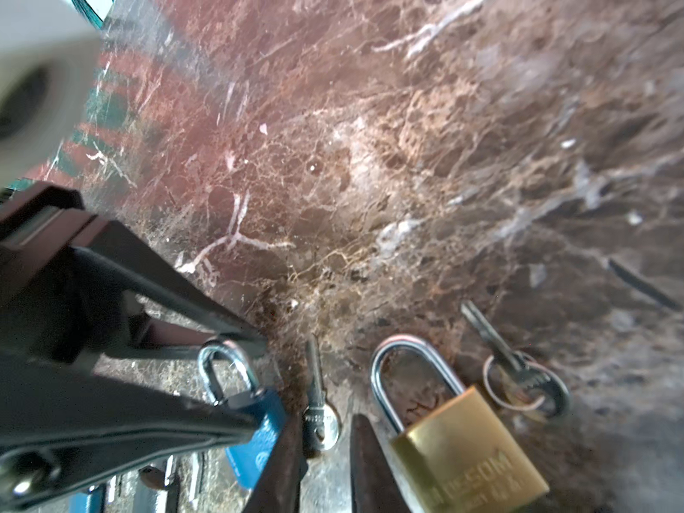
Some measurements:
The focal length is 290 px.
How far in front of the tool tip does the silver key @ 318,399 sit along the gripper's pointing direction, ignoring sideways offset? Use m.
0.024
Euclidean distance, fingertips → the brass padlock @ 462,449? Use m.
0.043
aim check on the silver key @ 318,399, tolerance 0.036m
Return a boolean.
True
